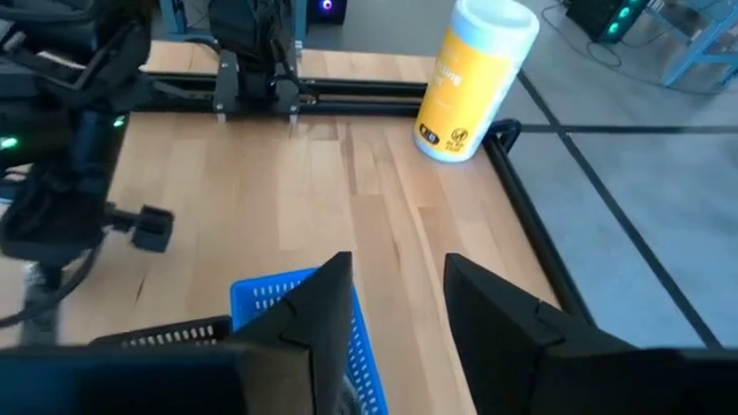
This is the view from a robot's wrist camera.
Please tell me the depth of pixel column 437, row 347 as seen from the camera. It's 40.3 cm away.
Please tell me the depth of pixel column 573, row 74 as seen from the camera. It's 259.3 cm away.
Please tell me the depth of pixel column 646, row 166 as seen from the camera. It's 206.5 cm away.
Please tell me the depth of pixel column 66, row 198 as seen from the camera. It's 30.6 cm away.
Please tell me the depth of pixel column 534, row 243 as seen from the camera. It's 50.5 cm away.
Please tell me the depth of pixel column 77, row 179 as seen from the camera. It's 30.7 cm away.
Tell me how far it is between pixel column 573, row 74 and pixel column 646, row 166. About 88.7 cm, straight-line.
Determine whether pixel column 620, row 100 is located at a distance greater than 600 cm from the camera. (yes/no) No
